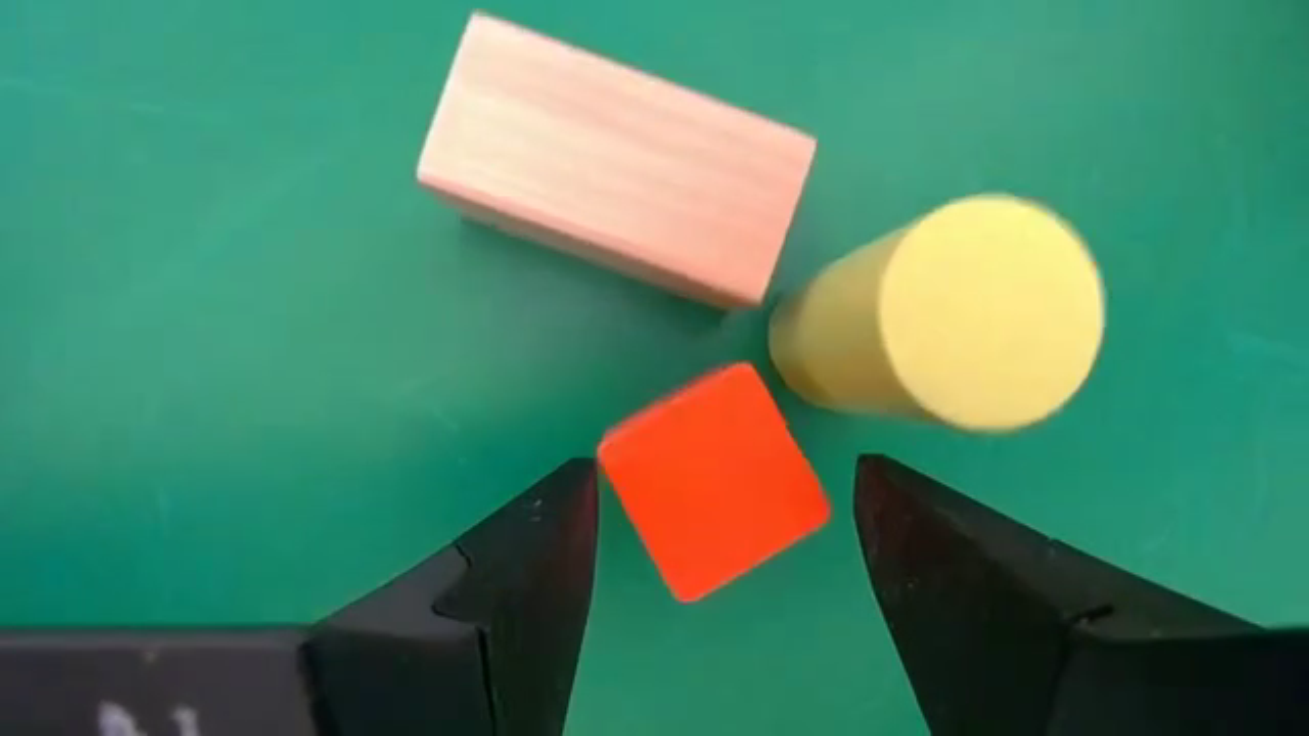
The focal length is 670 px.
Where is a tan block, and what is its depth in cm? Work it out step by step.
Position in the image: (612, 185)
Endpoints: (440, 101), (787, 230)
Span in the image = √((787 − 440)² + (230 − 101)²) = 370 px
Real span ≈ 5.7 cm
Distance from the camera = focal length × real span / span in the image = 670 × 5.7 / 370 = 10.3 cm
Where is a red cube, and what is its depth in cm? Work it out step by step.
Position in the image: (714, 477)
Endpoints: (666, 397), (759, 565)
Span in the image = √((759 − 666)² + (565 − 397)²) = 192 px
Real span ≈ 2.8 cm
Distance from the camera = focal length × real span / span in the image = 670 × 2.8 / 192 = 9.8 cm
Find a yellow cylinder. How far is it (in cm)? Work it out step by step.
Position in the image: (945, 309)
Endpoints: (922, 420), (957, 199)
Span in the image = √((957 − 922)² + (420 − 199)²) = 224 px
Real span ≈ 2.6 cm
Distance from the camera = focal length × real span / span in the image = 670 × 2.6 / 224 = 7.8 cm
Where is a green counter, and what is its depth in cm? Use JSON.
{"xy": [205, 409], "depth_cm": 12.6}
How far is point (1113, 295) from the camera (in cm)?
13.9
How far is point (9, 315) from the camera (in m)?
0.123
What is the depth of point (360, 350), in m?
0.128
